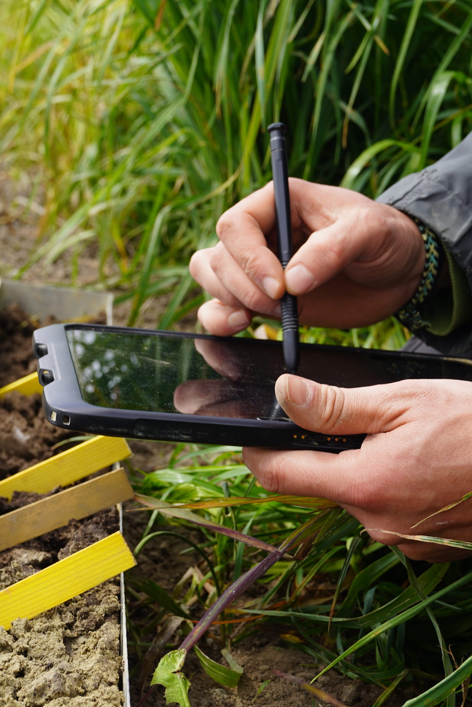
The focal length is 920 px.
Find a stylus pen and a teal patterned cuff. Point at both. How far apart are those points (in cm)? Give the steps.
Stylus pen: pixel (284, 242), depth ≈ 45.5 cm
Teal patterned cuff: pixel (426, 283), depth ≈ 51.6 cm
Offset in the image plane ≈ 8.4 cm
Depth offset = 51.6 - 45.5 = 6.1 cm
Straight-line distance = sqrt(offset in the image plane^2 + depth offset^2) = sqrt(8.4^2 + 6.1^2) = 10.4 cm
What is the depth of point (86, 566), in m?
0.389
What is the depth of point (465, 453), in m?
0.376
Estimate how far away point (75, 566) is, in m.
0.388
